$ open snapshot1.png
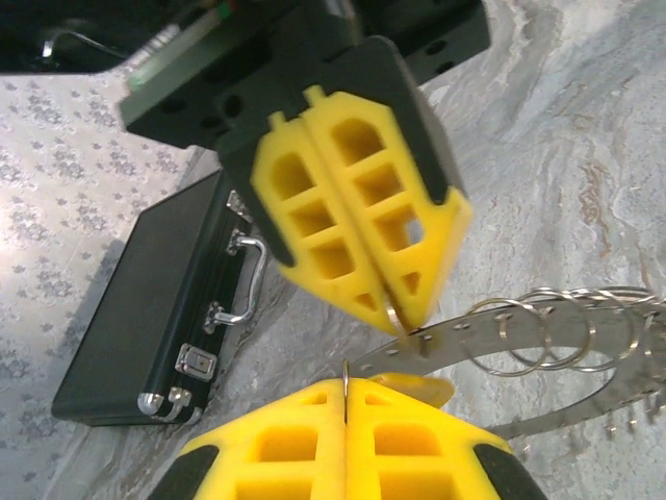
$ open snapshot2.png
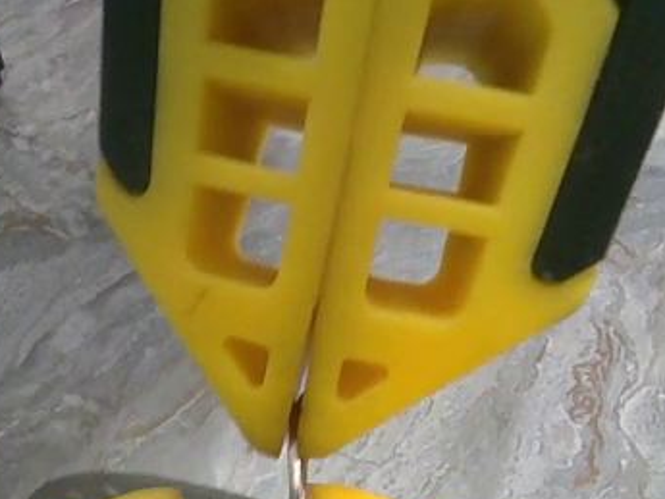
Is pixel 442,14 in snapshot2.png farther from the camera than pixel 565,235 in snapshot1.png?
nope
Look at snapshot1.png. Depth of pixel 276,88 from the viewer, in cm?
9.7 cm
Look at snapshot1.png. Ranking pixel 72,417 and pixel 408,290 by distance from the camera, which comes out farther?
pixel 72,417
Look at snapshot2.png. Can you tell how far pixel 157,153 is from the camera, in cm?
7.5 cm
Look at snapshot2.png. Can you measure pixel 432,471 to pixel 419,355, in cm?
19.5 cm
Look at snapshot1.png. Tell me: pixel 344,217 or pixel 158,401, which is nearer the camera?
pixel 344,217
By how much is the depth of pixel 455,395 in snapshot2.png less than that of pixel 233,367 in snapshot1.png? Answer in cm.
11.9 cm
